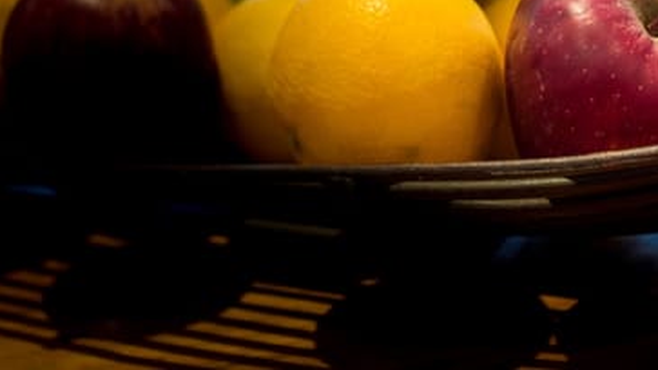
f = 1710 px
depth of the surface at column 314, row 26 - 53 centimetres
camera-to-red apple at column 633, row 53 distance - 50 centimetres
distance from camera to the yellow citrus fruit at column 387, row 69 - 52 centimetres
the surface at column 96, row 11 depth from viewpoint - 57 centimetres
depth at the surface at column 423, row 55 - 52 centimetres
the surface at column 98, row 77 camera distance - 57 centimetres
